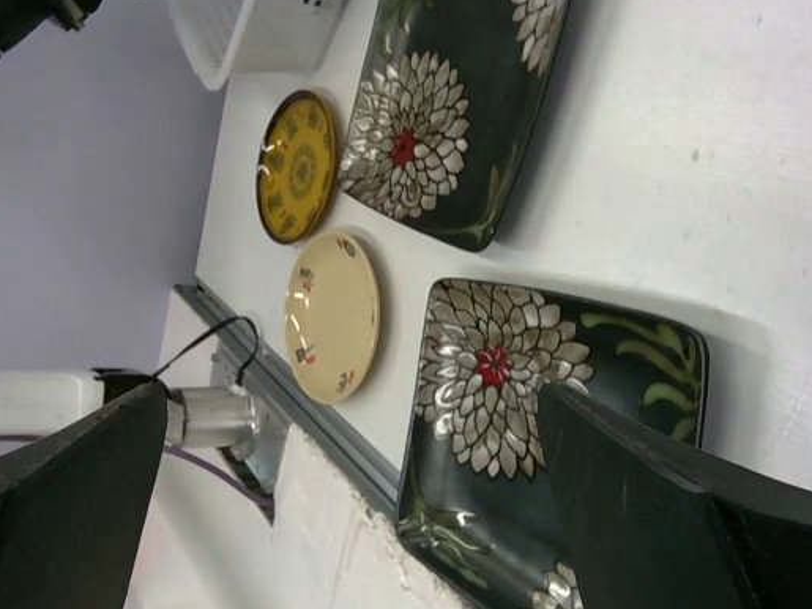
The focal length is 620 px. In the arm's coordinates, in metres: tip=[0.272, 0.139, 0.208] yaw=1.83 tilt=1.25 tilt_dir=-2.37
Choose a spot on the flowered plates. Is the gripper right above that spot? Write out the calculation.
Flowered plates: pixel (459, 84)
Going straight down, the gripper lands at: (756, 387)
Gap right in the image ≈ -0.161 m
Gap up in the image ≈ 0.205 m
Image right, in the arm's axes = (cos(yaw), sin(yaw)) = (cos(1.83), sin(1.83)) = (-0.256, 0.967)
Image up, in the arm's axes = (-sin(yaw), cos(yaw)) = (-0.967, -0.256)
Move = gap right * image right + gap up * image up = -0.161 * (-0.256, 0.967) + 0.205 * (-0.967, -0.256) = (-0.157, -0.208) m
Target = tip + move = (0.272, 0.139) + (-0.157, -0.208) = (0.115, -0.069) m
Length of the move = sqrt((-0.157)^2 + (-0.208)^2) = 0.261 m
Lined up (within 0.02 m)? 0.261 >= 0.02, so no
